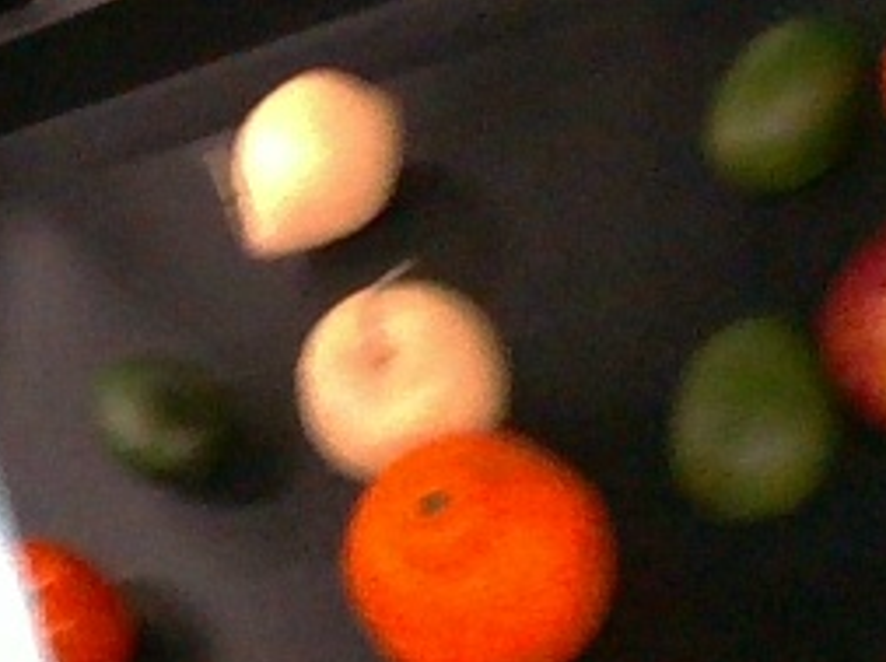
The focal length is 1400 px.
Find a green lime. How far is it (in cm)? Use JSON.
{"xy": [786, 103], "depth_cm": 57.2}
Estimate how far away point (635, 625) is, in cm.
53.2
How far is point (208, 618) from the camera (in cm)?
62.3
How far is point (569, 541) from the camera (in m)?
0.501
